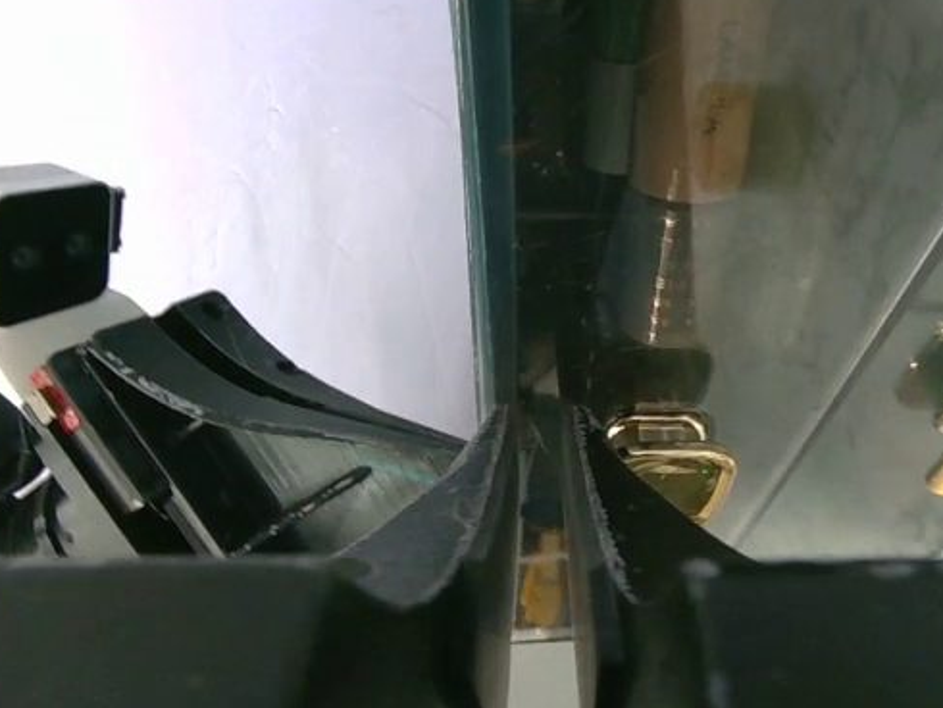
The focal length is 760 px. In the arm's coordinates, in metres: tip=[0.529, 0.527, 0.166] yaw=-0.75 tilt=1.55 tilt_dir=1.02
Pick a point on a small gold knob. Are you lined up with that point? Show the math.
Small gold knob: pixel (664, 447)
Where the gripper would land if lowered straight down: (686, 422)
Offset right in the image ≈ 0.007 m (measured parallel to the ground, though from here the point appears left of the landing spot)
Offset up in the image ≈ -0.008 m
Image right, in the arm's axes = (cos(yaw), sin(yaw)) = (cos(-0.75), sin(-0.75)) = (0.732, -0.682)
Image up, in the arm's axes = (-sin(yaw), cos(yaw)) = (0.682, 0.732)
Move = offset right × image right + offset up × image up = 0.007 × (0.732, -0.682) + (-0.008) × (0.682, 0.732) = (0.000, -0.011) m
Target = tip + move = (0.529, 0.527) + (0.000, -0.011) = (0.529, 0.516) m
Distance to move = √(0.000² + (-0.011)²) = 0.011 m
Lined up (within 0.02 m)? 0.011 < 0.02, so yes
